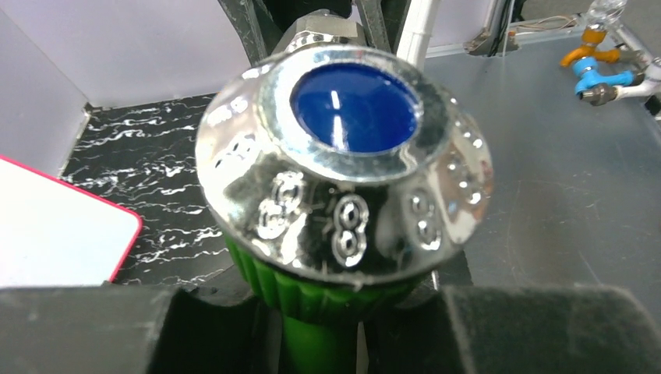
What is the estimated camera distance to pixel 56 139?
2.614ft

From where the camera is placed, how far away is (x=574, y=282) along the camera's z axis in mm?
477

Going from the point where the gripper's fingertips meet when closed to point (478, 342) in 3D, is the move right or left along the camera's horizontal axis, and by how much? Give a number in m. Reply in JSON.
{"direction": "right", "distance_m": 0.017}

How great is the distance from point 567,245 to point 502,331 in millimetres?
596

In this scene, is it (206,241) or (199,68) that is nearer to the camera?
(206,241)

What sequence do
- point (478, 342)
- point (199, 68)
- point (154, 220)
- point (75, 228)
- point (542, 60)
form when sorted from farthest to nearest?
point (199, 68), point (542, 60), point (154, 220), point (75, 228), point (478, 342)

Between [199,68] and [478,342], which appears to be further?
[199,68]

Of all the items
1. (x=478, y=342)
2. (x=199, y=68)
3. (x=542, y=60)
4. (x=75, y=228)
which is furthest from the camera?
(x=199, y=68)

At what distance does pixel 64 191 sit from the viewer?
554 millimetres

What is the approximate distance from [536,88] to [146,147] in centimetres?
85.7

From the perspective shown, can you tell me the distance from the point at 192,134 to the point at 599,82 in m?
0.833

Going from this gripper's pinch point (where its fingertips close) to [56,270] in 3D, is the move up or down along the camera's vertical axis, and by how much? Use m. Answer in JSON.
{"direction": "down", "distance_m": 0.109}

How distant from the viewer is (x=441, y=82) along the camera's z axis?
0.738 metres

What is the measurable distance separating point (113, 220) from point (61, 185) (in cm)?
9.6

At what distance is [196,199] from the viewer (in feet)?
2.181

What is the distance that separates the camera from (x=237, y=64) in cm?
81.9

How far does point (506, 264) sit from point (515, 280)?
0.083 feet

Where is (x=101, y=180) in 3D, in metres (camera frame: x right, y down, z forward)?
(-0.492, -0.022, 0.737)

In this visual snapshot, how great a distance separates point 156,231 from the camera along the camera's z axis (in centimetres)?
63.7

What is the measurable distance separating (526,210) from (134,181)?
2.496 ft

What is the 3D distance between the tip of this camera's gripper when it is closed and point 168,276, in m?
0.525

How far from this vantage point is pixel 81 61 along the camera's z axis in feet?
2.637

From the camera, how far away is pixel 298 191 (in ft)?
0.105

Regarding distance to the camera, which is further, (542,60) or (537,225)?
(542,60)

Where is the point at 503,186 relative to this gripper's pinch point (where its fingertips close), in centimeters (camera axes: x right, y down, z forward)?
(31.0, -2.4, 42.7)

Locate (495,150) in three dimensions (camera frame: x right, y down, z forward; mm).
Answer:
(316, -73, 618)

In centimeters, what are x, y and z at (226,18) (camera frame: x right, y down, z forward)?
(-21.2, -37.3, 72.4)
